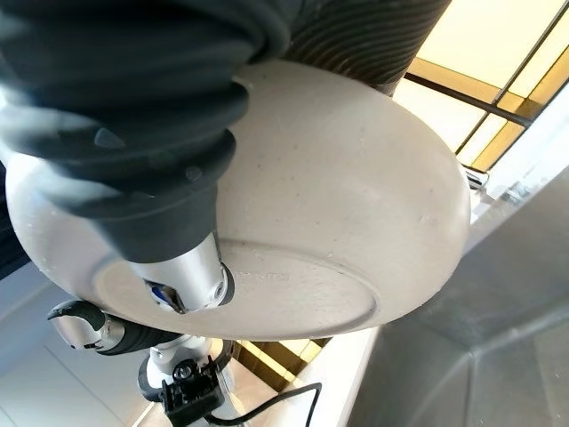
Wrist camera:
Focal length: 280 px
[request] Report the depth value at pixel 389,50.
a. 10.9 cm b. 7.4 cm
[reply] b.
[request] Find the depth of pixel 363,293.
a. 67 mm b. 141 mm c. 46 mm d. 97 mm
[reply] b.
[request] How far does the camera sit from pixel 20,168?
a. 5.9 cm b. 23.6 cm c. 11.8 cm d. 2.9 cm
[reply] c.
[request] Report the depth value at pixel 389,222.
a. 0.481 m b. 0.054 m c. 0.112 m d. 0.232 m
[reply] c.
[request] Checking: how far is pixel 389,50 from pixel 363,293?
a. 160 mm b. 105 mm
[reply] b.
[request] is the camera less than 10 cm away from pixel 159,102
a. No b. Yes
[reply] b.
